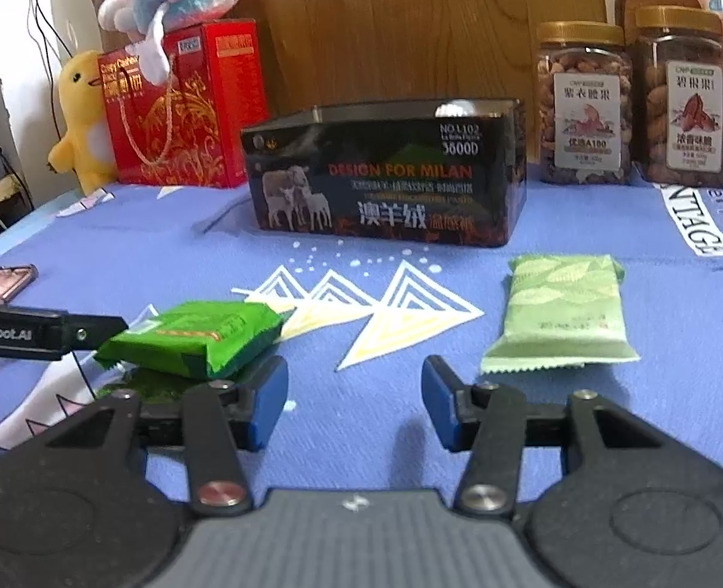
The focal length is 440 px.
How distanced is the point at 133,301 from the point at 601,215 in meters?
0.34

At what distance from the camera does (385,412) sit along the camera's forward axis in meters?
0.17

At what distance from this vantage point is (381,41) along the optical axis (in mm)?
460

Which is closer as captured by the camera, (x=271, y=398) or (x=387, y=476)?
(x=271, y=398)

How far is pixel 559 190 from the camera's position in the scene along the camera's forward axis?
1.172 ft

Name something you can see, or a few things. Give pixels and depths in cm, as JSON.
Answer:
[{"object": "open black tin", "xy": [389, 175], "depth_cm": 28.3}, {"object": "pale green snack bar", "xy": [562, 316], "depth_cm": 17.5}, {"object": "bright green snack packet", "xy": [194, 334], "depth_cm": 16.9}]

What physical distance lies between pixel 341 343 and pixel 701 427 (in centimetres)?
16.7

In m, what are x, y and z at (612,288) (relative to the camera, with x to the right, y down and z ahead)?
(0.115, 0.000, 0.182)

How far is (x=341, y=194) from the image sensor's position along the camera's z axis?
1.007 feet

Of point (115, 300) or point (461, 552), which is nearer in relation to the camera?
point (461, 552)

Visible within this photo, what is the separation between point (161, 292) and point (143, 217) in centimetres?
18.6

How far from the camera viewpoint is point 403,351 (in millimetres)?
204

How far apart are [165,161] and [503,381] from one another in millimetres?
488

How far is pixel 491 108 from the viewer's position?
0.32 metres

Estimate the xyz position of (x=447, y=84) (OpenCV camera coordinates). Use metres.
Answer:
(0.100, -0.238, 0.465)

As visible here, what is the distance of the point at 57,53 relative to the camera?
24.23 inches

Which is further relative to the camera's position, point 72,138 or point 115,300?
point 72,138

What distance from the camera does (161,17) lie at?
373 mm
